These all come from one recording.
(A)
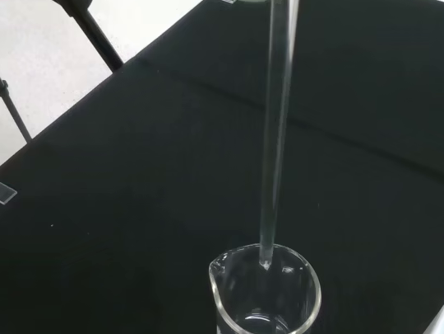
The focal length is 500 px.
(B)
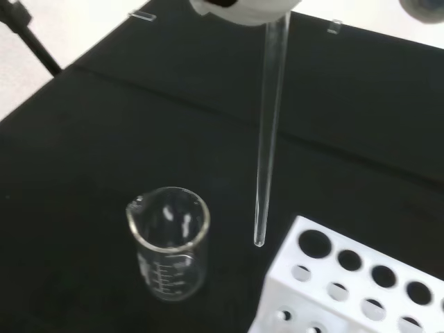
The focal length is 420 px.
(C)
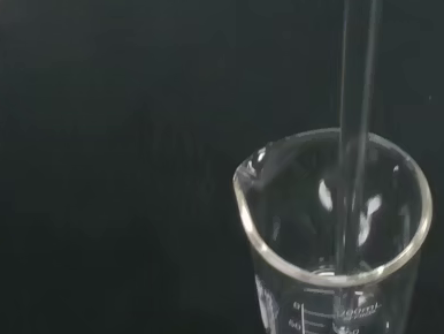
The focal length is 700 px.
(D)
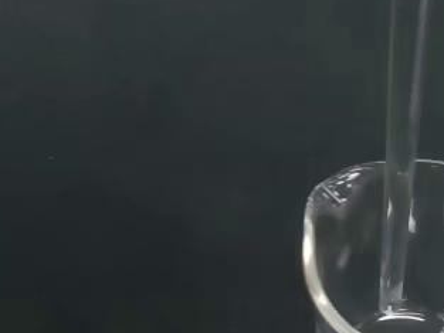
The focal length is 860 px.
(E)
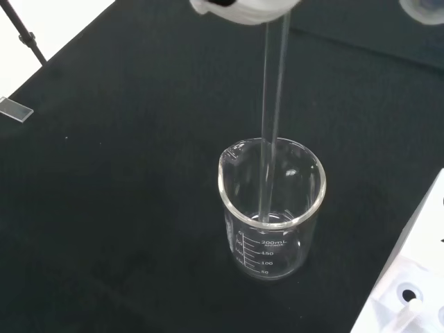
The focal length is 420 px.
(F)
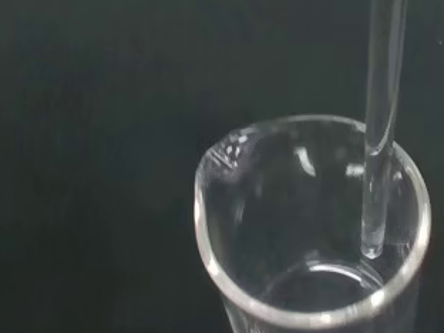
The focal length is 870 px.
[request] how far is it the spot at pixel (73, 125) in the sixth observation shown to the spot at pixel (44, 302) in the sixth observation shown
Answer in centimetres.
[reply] 8.4
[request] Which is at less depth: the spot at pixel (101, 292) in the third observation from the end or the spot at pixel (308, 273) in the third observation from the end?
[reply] spot at pixel (308, 273) in the third observation from the end
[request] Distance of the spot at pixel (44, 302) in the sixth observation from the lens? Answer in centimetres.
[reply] 35.1
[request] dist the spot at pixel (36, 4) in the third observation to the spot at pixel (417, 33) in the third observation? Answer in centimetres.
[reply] 25.5
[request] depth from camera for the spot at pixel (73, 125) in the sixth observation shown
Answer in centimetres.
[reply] 39.6
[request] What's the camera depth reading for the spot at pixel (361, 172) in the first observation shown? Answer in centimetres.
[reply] 51.5
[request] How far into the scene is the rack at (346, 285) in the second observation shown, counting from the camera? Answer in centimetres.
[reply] 34.4
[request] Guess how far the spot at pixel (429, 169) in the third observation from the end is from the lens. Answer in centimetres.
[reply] 26.6
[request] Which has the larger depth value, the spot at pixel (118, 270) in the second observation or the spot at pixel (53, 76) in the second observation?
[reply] spot at pixel (53, 76) in the second observation
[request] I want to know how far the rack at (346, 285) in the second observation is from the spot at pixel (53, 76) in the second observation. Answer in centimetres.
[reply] 52.8
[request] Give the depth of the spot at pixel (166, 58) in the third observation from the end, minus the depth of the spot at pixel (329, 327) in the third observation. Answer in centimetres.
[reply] 19.1
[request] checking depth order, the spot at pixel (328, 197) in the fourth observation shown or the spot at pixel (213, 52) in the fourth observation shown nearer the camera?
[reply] spot at pixel (328, 197) in the fourth observation shown
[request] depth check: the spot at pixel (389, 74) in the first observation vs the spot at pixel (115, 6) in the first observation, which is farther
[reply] spot at pixel (115, 6) in the first observation
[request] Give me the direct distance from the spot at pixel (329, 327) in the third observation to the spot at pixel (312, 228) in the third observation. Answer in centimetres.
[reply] 4.9
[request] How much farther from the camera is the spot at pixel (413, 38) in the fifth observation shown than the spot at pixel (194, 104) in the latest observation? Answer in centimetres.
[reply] 9.2
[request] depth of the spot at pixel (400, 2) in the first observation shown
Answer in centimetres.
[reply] 74.2
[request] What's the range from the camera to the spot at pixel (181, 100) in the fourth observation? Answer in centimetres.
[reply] 42.5
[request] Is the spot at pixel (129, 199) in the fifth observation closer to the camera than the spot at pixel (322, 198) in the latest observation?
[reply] no
